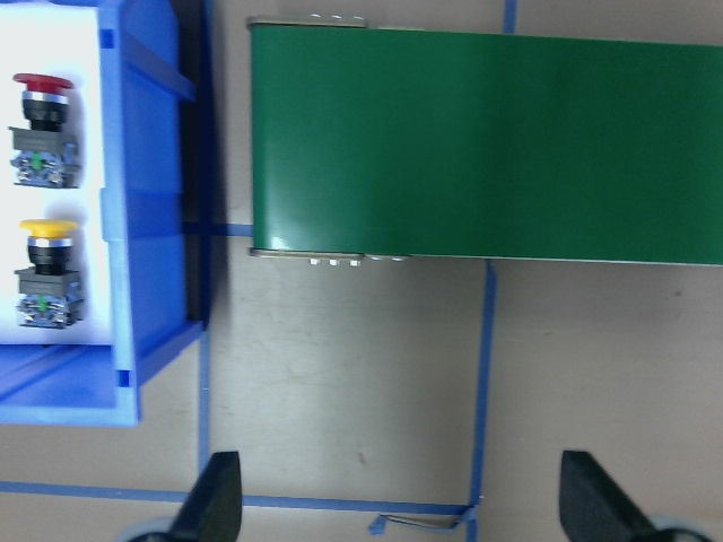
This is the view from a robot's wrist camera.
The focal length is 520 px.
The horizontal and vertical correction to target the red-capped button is 0.24 meters to the left and 0.16 meters up.
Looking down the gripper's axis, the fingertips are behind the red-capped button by 0.22 meters.
